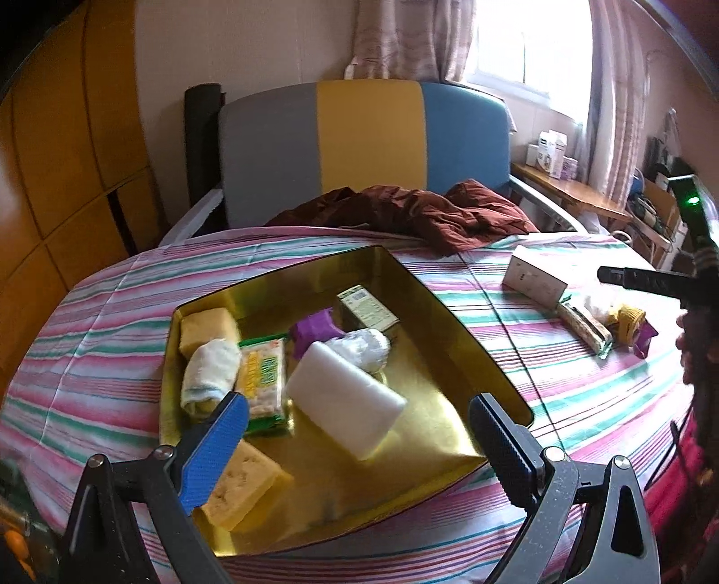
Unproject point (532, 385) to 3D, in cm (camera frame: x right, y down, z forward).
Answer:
(18.8, 7.6, 24.7)

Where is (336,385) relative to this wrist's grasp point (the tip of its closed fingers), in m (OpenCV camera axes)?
(-0.017, 0.022, 0.087)

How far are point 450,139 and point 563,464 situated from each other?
42.31 inches

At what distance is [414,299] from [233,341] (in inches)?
8.25

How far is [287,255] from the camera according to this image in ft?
1.462

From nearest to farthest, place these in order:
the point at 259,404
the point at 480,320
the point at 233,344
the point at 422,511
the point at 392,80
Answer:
1. the point at 422,511
2. the point at 259,404
3. the point at 233,344
4. the point at 480,320
5. the point at 392,80

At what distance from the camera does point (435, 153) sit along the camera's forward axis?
856 mm

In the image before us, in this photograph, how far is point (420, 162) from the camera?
2.856 ft

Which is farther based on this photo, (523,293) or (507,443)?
(523,293)

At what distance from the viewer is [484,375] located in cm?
22.5

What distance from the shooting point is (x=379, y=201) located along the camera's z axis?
0.461 metres

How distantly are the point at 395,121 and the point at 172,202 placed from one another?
3.777ft

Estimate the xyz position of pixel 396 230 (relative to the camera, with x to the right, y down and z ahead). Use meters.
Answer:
(0.068, -0.147, 0.466)

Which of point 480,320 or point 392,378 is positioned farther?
point 480,320

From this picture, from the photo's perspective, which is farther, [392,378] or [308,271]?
[308,271]

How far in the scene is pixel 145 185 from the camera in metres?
0.922

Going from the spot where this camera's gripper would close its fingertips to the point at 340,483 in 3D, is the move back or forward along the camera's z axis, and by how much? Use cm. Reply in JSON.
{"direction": "forward", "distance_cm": 6.5}

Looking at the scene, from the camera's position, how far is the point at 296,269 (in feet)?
1.085

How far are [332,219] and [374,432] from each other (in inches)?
17.45

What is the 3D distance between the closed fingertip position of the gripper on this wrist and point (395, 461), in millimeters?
122

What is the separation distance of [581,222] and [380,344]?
49.99 inches

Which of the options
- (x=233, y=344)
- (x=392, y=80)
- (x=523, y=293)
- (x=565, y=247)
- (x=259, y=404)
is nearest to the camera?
(x=259, y=404)

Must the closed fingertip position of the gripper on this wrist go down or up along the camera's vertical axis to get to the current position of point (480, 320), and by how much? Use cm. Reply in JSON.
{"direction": "up", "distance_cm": 2.7}

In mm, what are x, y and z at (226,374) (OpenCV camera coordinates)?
(-124, 57, 235)

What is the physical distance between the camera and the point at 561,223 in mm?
684

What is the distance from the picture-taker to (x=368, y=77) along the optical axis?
2.719ft

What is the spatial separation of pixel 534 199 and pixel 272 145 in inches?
38.09
